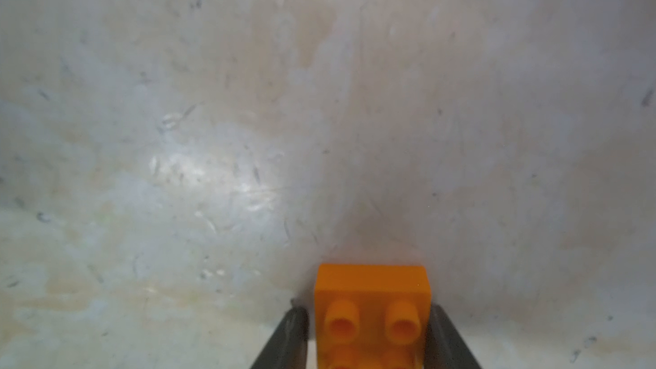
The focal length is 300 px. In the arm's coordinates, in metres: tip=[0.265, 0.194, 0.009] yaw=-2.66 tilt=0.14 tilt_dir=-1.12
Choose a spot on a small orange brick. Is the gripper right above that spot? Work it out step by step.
Small orange brick: at (372, 321)
Spot straight below the gripper: (369, 313)
Error right in the picture ~ 0.001 m
Error up in the picture ~ 0.011 m, after correcting for the viewing angle (in raw pixels, the point is below the landing spot)
Picture right, in the arm's axes = (cos(yaw), sin(yaw)) = (cos(-2.66), sin(-2.66)) = (-0.886, -0.463)
Picture up, in the arm's axes = (-sin(yaw), cos(yaw)) = (0.463, -0.886)
Move = error right * picture right + error up * picture up = 0.001 * (-0.886, -0.463) + 0.011 * (0.463, -0.886) = (0.004, -0.010) m
Goal = tip + move = (0.265, 0.194) + (0.004, -0.010) = (0.269, 0.184) m
Length of the move = sqrt(0.004**2 + (-0.010)**2) = 0.011 m
Lined up (within 0.02 m)? 0.011 < 0.02, so yes
